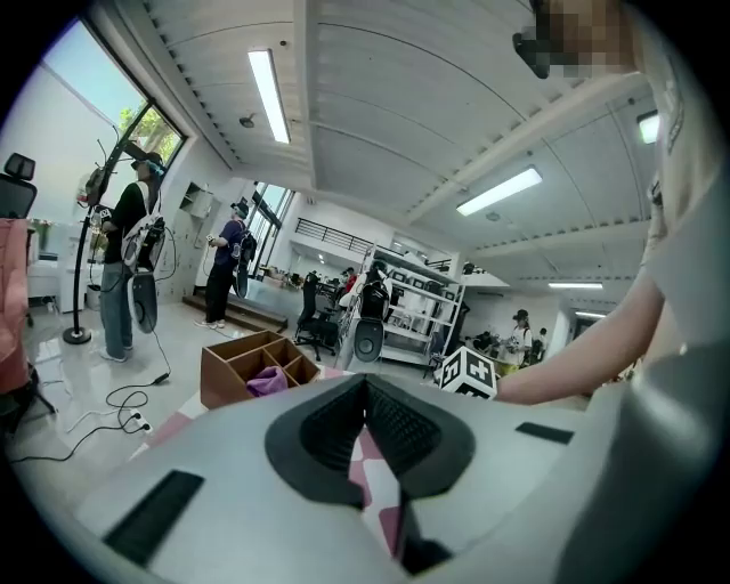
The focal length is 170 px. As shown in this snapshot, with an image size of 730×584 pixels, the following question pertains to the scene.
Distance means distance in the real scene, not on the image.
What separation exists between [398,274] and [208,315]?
3052mm

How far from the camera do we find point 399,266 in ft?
10.47

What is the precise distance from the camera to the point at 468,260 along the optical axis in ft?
12.79

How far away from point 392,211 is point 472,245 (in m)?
2.02

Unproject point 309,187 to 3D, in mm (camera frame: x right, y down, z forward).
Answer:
(-1019, -1963, 2901)

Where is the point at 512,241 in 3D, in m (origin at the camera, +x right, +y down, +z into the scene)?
(2.885, -0.968, 2.657)

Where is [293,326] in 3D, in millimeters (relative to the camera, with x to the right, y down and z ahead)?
(-1365, 699, 3199)

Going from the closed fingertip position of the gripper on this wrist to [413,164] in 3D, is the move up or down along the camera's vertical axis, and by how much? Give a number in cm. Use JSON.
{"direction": "up", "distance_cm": 174.7}

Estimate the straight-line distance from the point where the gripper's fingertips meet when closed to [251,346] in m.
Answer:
0.35

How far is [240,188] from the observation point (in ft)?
10.26

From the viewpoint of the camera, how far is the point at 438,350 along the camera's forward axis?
293.1 centimetres

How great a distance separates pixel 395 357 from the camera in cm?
296.4

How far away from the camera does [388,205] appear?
10.526 ft

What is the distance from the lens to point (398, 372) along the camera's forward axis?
2.69 meters

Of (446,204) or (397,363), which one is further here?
(397,363)

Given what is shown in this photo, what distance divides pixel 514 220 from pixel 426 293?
1.97m

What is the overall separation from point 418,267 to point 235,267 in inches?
115.40

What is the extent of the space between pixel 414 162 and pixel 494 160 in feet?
3.22

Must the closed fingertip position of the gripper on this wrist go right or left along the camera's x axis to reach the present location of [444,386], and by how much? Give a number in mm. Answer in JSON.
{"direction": "right", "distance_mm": 118}

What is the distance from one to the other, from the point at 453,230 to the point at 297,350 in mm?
3791

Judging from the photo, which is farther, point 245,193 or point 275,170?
point 245,193

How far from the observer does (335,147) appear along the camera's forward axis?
2.00m

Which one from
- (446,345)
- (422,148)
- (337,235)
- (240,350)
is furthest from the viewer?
(337,235)

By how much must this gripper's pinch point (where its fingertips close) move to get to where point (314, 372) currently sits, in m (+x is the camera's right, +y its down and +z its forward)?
(-0.125, 0.140, 0.269)

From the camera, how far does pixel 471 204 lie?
183.3 cm

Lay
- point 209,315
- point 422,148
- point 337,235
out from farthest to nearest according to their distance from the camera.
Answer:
point 337,235 > point 209,315 > point 422,148
